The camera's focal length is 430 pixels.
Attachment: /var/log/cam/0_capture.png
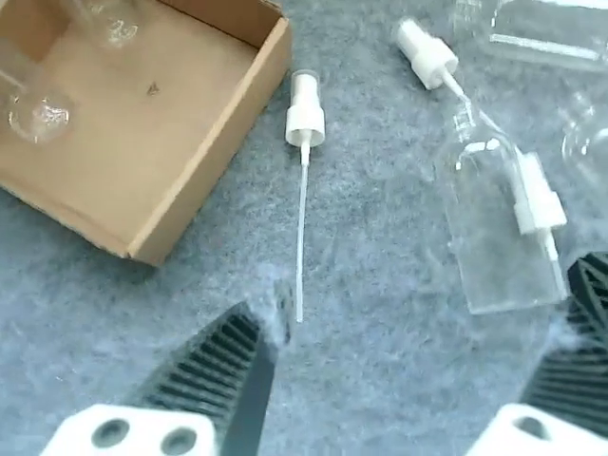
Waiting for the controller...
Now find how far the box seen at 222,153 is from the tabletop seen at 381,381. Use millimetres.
150 millimetres
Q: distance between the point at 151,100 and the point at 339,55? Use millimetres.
122 millimetres
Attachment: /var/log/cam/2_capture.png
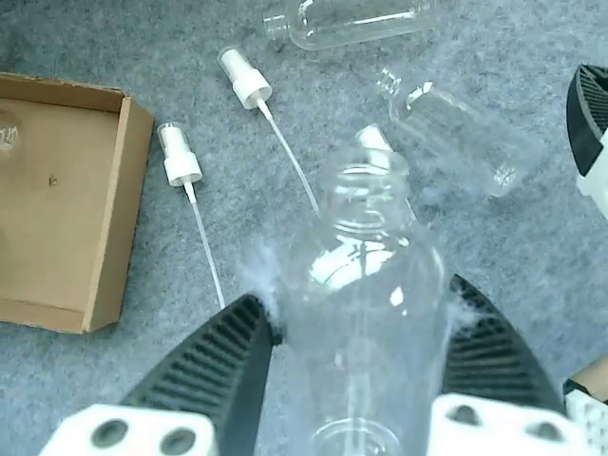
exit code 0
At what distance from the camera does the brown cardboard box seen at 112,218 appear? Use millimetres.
270 millimetres
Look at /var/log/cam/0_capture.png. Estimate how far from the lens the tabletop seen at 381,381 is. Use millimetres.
228 millimetres
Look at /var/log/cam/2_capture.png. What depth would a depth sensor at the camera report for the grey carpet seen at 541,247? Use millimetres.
291 millimetres
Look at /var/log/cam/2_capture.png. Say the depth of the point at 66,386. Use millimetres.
307 millimetres
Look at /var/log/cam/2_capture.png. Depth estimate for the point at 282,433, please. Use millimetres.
293 millimetres
